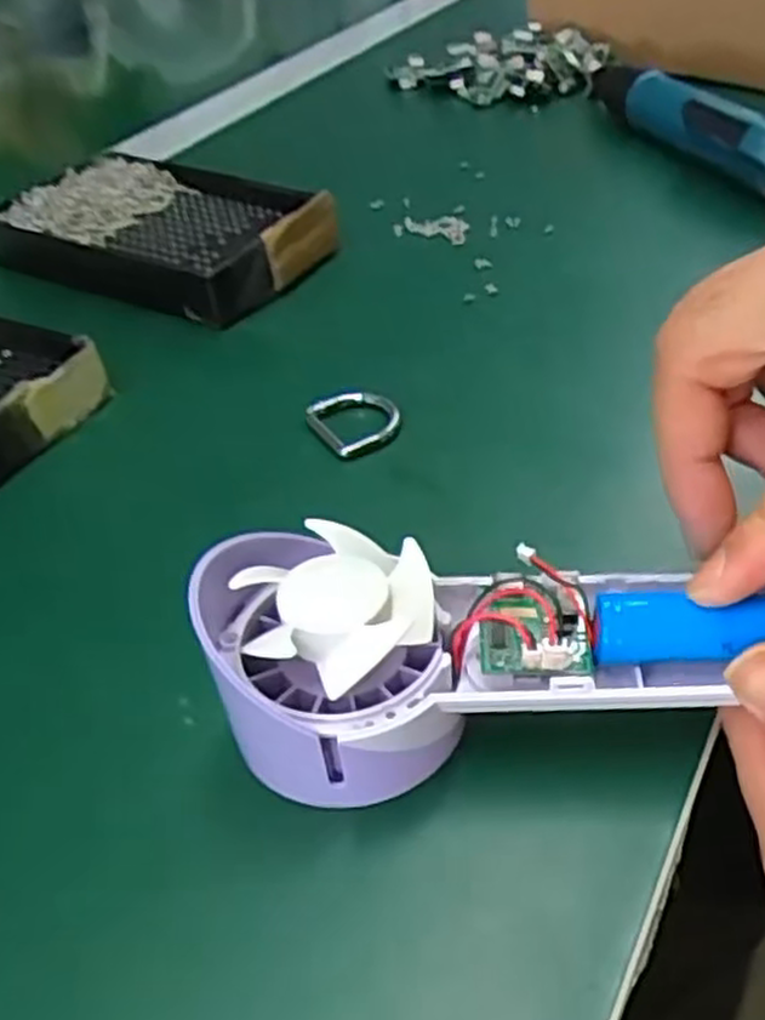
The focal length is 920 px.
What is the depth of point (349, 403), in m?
0.341
